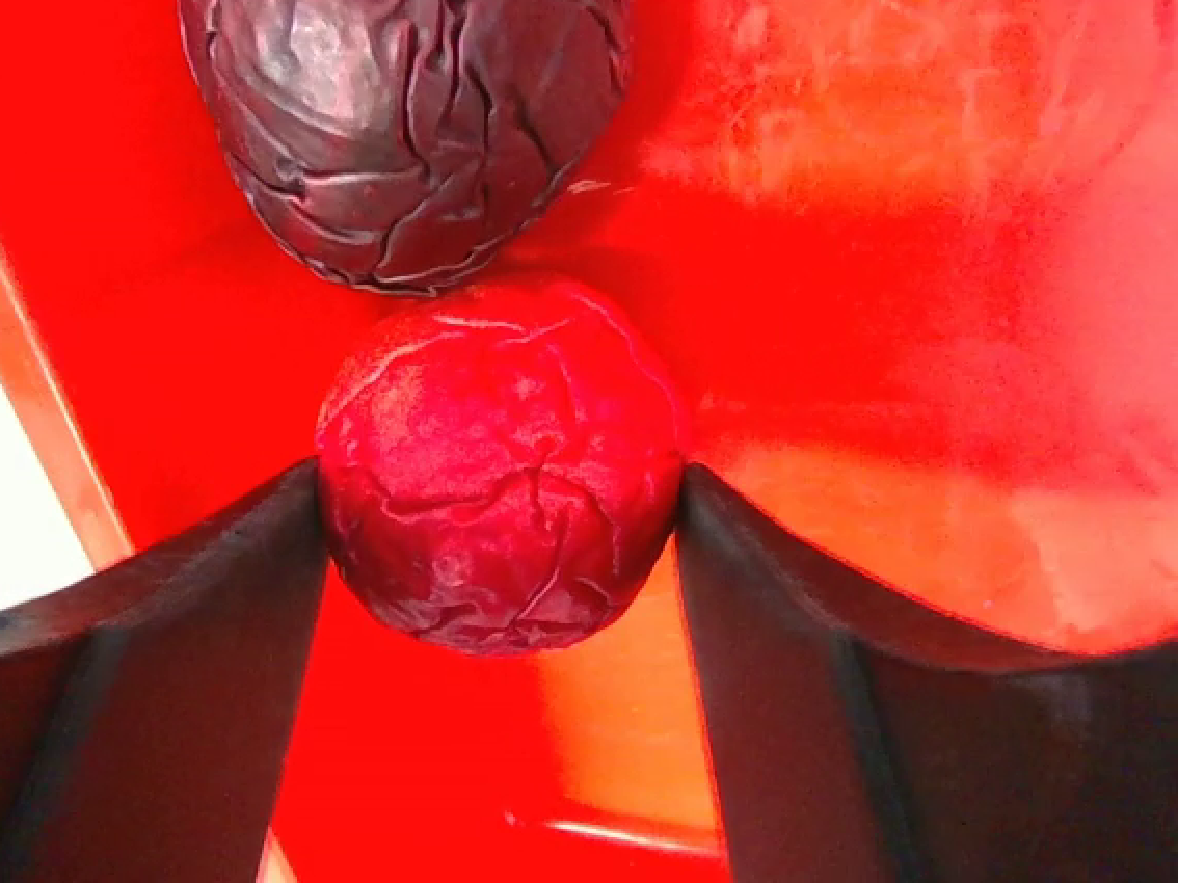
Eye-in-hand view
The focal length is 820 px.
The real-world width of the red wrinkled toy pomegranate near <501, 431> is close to 6 centimeters.
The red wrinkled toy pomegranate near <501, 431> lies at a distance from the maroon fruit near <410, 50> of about 5 centimeters.
